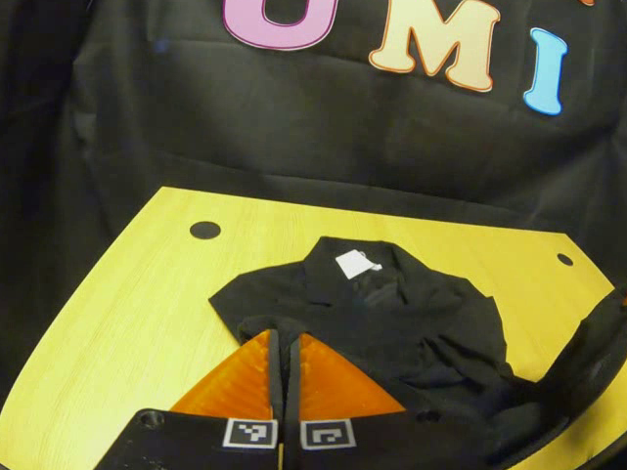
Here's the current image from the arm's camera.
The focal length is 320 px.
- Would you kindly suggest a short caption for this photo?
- Gripper above a dark shirt on a table
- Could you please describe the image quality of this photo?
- The photo is a little soft and grainy, with few details visible in the darkest areas.
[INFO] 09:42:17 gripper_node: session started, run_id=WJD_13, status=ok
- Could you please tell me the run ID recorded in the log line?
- WJD_13
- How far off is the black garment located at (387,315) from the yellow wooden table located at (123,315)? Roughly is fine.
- Straight line: 31 cm.
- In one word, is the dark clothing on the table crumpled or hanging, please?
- Crumpled
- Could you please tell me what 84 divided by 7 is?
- It is 12
